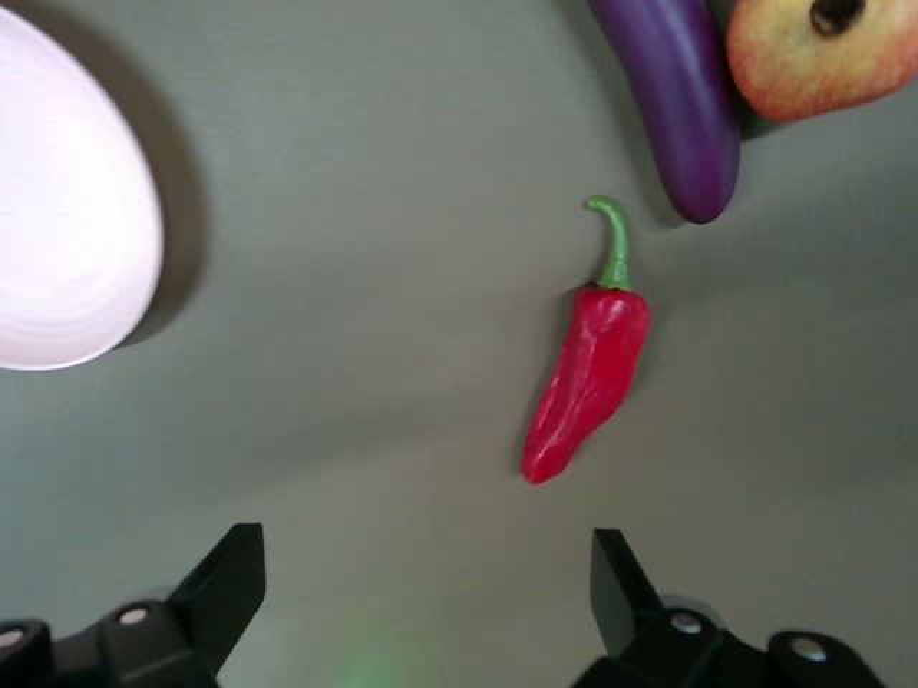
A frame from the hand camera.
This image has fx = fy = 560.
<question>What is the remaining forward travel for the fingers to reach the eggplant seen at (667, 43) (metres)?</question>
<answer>It's 0.088 metres.</answer>
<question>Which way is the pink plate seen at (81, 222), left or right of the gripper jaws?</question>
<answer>Left, that's it.</answer>
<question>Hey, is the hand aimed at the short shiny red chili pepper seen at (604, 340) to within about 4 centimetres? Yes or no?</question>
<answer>no</answer>
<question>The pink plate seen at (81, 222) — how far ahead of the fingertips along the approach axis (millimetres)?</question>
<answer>About 154 millimetres.</answer>
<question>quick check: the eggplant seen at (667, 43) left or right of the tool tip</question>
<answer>The eggplant seen at (667, 43)? right.</answer>
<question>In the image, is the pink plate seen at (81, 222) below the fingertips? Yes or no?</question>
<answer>No.</answer>
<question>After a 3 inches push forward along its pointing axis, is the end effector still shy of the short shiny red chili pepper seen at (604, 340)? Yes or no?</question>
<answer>yes</answer>
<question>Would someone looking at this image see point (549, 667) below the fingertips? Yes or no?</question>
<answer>Yes.</answer>
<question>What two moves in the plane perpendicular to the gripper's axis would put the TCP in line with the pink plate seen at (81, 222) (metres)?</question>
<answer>The gripper should go 0.204 metres to the left and 0.120 metres up.</answer>
